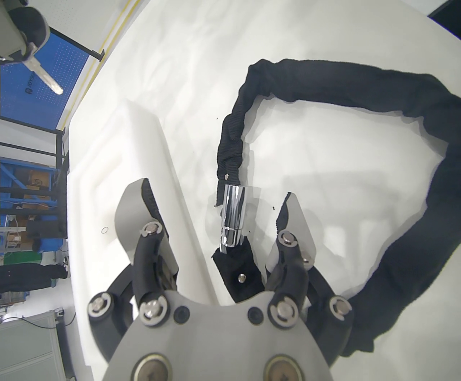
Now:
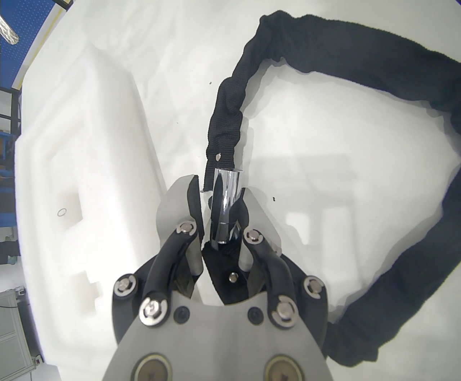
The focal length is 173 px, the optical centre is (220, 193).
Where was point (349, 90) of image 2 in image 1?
[329, 111]
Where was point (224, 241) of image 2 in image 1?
[232, 245]
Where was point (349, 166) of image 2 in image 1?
[336, 175]
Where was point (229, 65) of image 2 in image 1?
[231, 102]
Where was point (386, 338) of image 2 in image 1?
[381, 331]
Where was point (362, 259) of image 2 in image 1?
[356, 257]
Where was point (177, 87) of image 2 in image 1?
[192, 124]
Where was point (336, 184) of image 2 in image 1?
[325, 192]
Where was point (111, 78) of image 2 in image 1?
[142, 122]
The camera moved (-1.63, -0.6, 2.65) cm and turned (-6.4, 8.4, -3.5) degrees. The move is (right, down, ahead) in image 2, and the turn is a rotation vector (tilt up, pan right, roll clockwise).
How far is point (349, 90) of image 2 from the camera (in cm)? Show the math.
Match in image 1: (329, 111)
Lens distortion: too large to triangulate
Estimated depth ≈ 11.3 cm
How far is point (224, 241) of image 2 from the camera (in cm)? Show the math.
Match in image 1: (232, 245)
Lens distortion: small
Corrected for the turn = (232, 245) rotated by (6.4, -8.4, 3.5) degrees = (204, 224)
Parallax in x = 204 - 224 = -20 px
Pixels from centre = 204 - 220 = -16 px
Depth = (focal length * move right - pixels from centre * move ahead) / parallax = (173 * (-1.63) - (-16) * 2.65) / (-20) = (-281.99 - (-42.4)) / (-20) = -239.59 / (-20) = 12.0 cm
